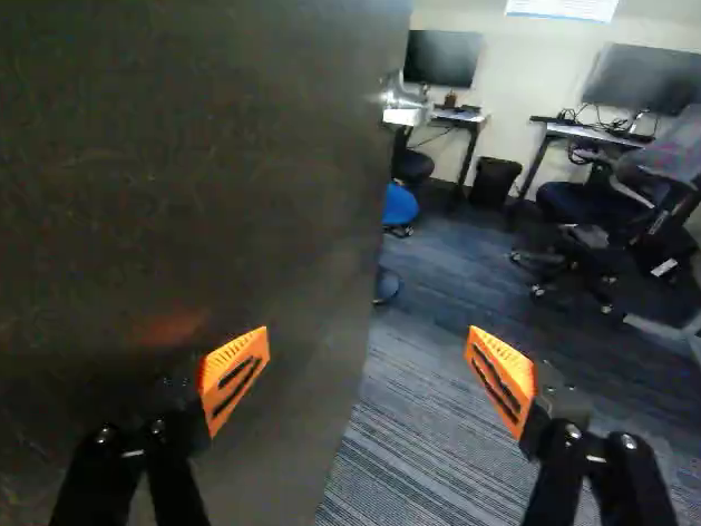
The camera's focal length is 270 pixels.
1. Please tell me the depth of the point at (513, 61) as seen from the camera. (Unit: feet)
6.9 feet
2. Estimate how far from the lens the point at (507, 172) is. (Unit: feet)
7.7 feet
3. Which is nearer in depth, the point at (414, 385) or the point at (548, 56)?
The point at (414, 385)
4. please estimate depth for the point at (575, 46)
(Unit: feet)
6.1 feet
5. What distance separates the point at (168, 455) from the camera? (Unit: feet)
0.3 feet
